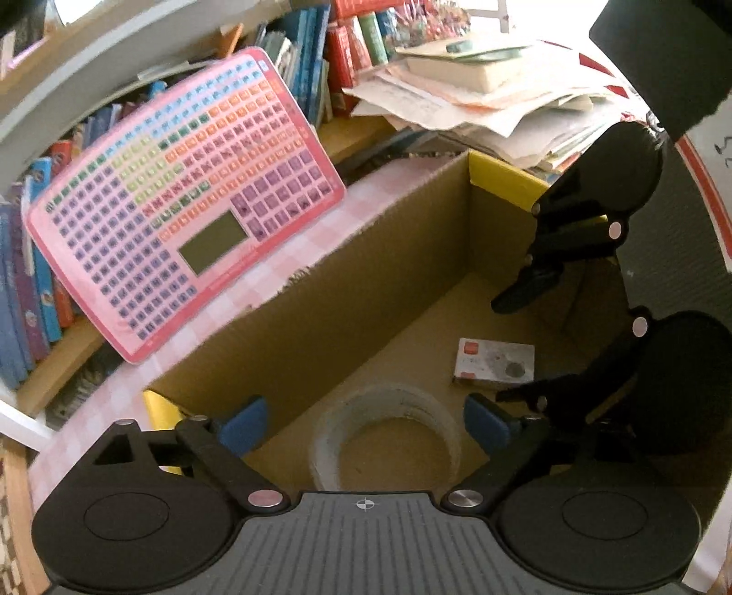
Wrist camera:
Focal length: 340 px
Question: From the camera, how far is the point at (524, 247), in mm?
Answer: Roughly 208 mm from the viewpoint.

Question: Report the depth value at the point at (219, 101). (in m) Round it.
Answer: The point at (219, 101) sits about 0.28 m away.

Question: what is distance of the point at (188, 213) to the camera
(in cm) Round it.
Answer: It's roughly 30 cm from the lens.

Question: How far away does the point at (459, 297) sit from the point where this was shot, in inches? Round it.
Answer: I'd estimate 11 in.

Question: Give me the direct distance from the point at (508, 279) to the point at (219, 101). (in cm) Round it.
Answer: The distance is about 32 cm.

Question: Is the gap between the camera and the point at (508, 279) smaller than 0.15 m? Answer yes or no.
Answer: No.

